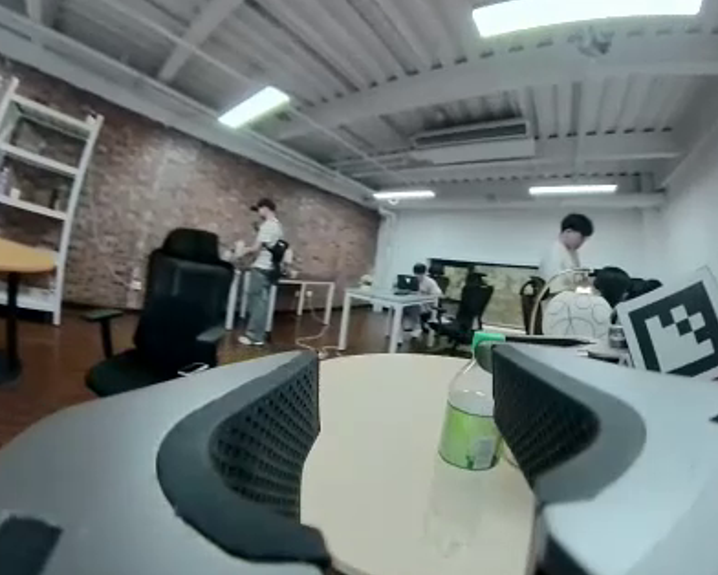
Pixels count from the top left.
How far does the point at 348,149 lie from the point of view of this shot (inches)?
About 167.3 inches

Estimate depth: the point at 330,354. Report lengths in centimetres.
About 344.0 centimetres

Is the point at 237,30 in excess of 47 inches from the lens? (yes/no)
Yes

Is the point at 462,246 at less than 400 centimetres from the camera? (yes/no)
No

